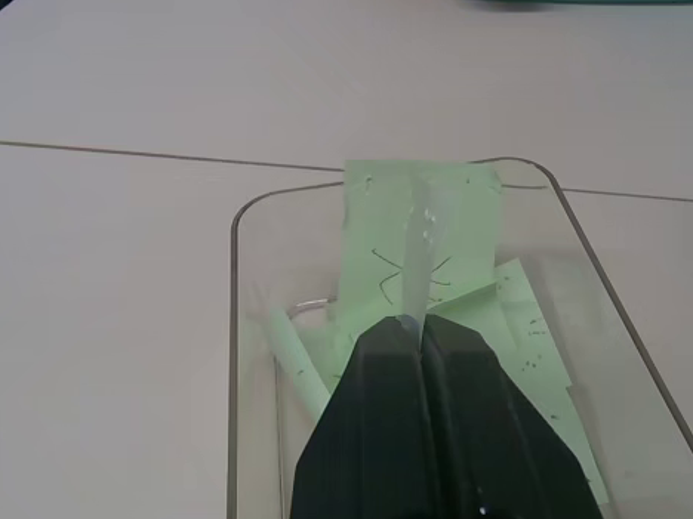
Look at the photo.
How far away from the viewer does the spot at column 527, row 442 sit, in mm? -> The camera is 64 millimeters from the spot at column 527, row 442.
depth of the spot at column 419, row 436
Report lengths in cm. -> I'd say 6.4 centimeters.
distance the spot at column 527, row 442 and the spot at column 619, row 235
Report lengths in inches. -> Approximately 7.5 inches.
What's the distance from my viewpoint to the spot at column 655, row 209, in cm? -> 23.8 centimeters from the camera.
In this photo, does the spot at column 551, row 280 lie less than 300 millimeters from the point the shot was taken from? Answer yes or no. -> yes
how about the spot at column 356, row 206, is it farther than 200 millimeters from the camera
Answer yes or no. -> no
